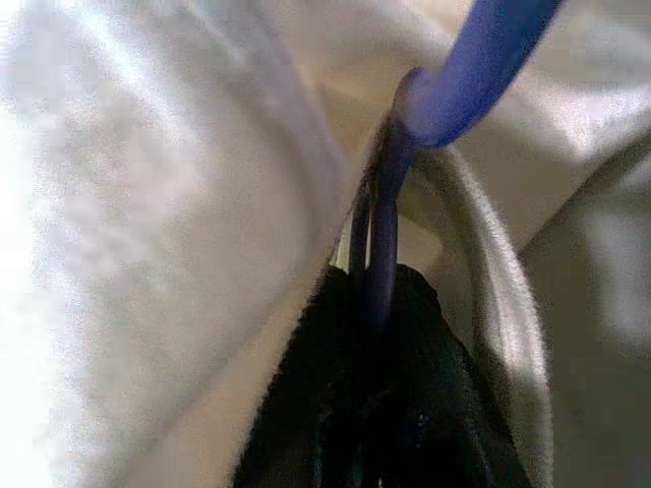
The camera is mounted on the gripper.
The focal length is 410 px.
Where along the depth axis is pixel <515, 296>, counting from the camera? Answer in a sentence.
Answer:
The image puts pixel <515, 296> at a depth of 7.7 cm.
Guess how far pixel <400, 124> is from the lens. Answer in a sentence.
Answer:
The depth of pixel <400, 124> is 6.7 cm.
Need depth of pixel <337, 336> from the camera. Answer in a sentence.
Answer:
Pixel <337, 336> lies at roughly 6.2 cm from the camera.
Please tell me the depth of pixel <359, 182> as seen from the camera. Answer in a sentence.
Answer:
Pixel <359, 182> sits 7.3 cm from the camera.
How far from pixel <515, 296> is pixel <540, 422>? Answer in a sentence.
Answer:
Measured point to point, pixel <540, 422> and pixel <515, 296> are 2.2 cm apart.
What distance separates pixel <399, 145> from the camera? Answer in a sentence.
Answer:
In camera coordinates, pixel <399, 145> has a depth of 6.8 cm.
